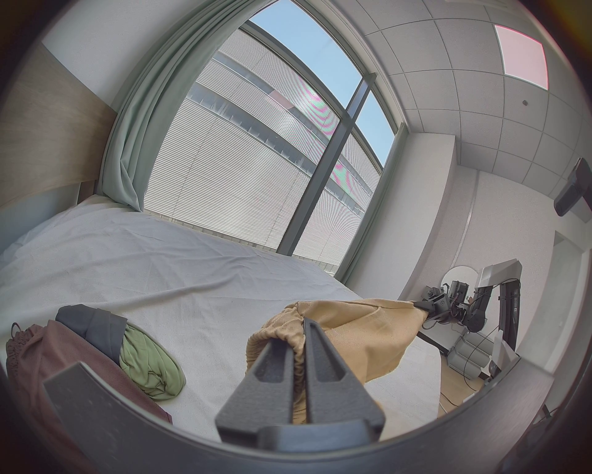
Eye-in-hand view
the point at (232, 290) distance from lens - 22 in
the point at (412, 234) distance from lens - 68 in
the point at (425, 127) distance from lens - 69 in
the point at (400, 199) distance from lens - 76 in
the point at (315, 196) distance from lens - 60 in
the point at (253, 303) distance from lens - 22 in
